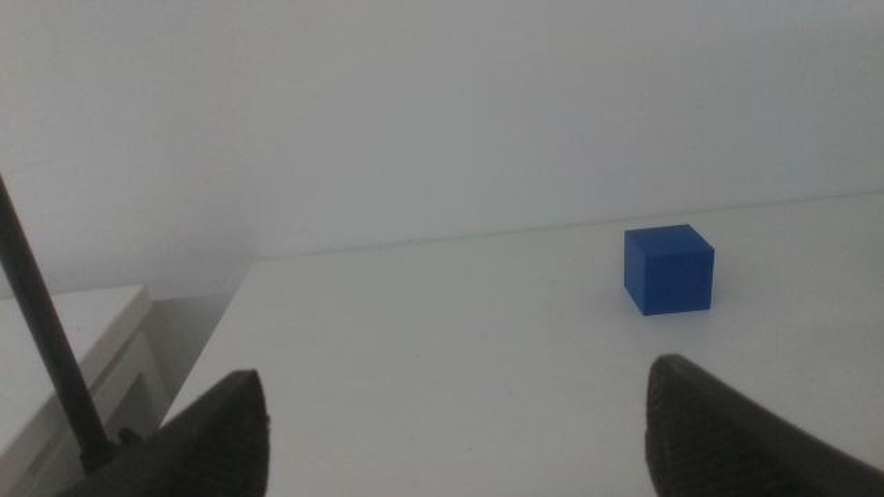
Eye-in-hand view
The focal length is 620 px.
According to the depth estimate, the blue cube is 45.8 cm from the camera.
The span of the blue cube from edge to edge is 6.4 cm.
